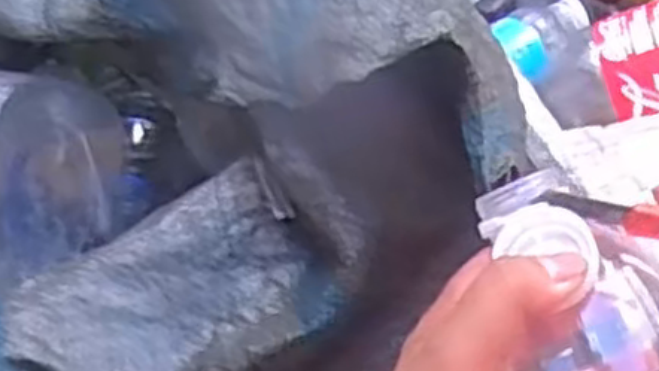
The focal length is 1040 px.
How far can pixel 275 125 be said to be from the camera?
0.525 meters

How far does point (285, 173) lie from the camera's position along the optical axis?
52.3cm

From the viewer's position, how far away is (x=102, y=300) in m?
0.552

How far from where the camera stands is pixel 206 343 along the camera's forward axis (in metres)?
0.544

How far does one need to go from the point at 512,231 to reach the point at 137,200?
46.8 cm

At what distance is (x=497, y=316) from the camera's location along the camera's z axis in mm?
286

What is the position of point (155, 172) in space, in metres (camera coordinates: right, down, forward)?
(-0.125, -0.011, 0.793)

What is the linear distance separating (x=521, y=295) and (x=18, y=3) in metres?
0.454

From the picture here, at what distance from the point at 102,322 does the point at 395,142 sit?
17.1 cm

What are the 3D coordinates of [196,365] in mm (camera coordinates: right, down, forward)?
(-63, 87, 532)

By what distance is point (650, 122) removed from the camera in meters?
0.618

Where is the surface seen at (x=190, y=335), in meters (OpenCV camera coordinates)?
(-0.068, 0.074, 0.545)

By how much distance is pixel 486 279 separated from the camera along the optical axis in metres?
0.290

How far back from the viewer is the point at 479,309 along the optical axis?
0.288 meters

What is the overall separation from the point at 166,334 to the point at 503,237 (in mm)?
273

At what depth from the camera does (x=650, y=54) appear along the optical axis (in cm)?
64.3
